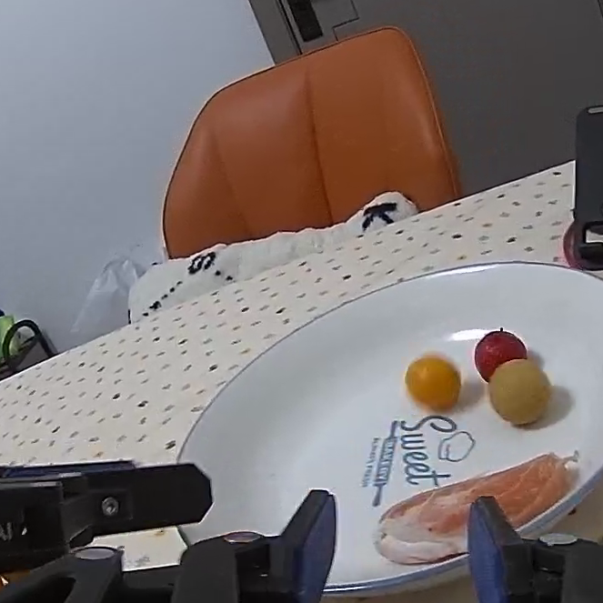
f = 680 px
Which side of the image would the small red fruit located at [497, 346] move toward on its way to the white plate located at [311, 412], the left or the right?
Left

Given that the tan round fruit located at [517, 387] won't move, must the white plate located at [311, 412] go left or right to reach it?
Right

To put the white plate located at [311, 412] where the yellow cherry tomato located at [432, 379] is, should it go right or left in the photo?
Right

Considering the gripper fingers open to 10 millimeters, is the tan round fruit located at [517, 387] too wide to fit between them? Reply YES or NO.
YES

